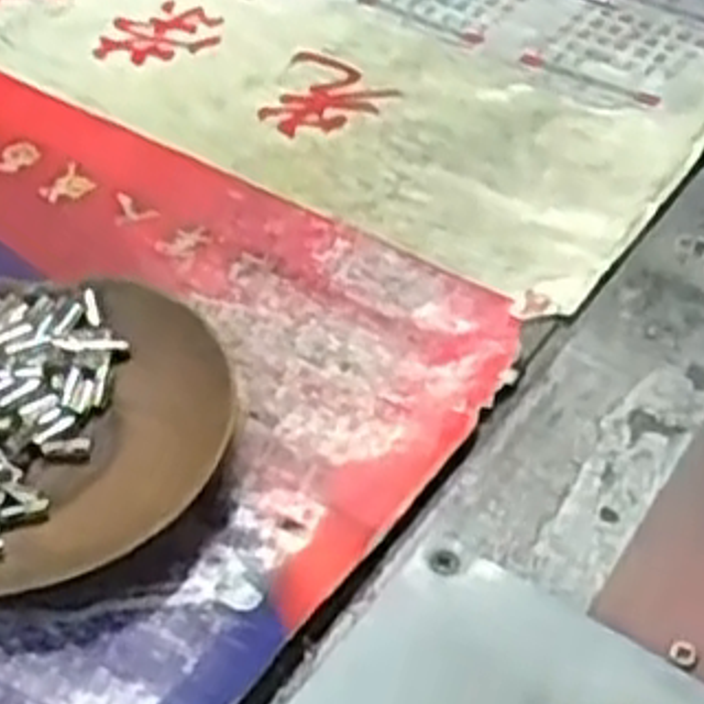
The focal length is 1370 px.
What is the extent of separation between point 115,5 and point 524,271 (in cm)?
23.1

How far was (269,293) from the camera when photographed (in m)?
0.451

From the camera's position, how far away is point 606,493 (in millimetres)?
396

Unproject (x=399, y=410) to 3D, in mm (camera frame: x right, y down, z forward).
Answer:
(14, 17, 417)

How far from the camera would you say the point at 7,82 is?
53.5cm

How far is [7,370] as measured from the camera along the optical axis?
413mm

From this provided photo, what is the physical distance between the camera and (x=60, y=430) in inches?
15.92

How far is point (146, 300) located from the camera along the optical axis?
0.427 meters

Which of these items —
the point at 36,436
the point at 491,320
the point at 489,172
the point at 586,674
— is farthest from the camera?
the point at 489,172

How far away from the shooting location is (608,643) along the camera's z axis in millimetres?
352

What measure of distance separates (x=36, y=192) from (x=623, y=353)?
0.214m

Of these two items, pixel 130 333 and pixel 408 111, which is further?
pixel 408 111

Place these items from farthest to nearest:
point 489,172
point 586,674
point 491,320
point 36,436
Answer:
point 489,172
point 491,320
point 36,436
point 586,674

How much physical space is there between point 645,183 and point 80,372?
209 millimetres

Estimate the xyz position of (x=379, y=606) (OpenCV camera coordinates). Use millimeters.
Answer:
(8, 65, 366)

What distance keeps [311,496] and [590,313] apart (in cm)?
11.4

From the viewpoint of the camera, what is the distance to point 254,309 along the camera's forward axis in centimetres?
44.7

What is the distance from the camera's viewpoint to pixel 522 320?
0.442m

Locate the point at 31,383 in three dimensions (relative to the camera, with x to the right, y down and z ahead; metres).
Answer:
(-0.092, 0.009, 0.411)

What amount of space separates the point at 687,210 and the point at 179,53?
0.213 m

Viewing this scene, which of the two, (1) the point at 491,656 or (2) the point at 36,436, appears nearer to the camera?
(1) the point at 491,656

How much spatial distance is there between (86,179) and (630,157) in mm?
198

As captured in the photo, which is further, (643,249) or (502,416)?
(643,249)
